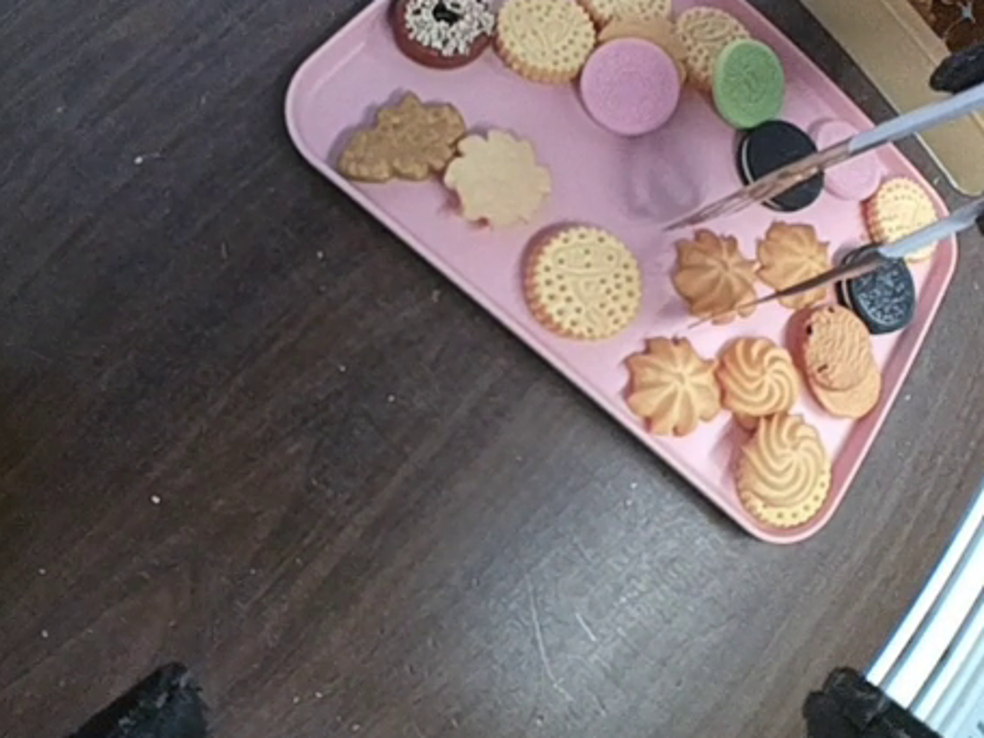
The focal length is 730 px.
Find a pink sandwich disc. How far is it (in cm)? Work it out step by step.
Location: (633, 85)
Edge pixels: (586, 64), (675, 109)
Size in the image = sqrt((675 - 586)^2 + (109 - 64)^2) = 100 px
Real size: about 4.5 cm
Distance = focal length * real size / size in the image = 730 * 4.5 / 100 = 32.9 cm
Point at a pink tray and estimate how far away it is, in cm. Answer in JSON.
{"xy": [622, 186], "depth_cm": 31.7}
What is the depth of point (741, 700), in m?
0.296
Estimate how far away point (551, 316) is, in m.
0.290
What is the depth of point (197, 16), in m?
0.290
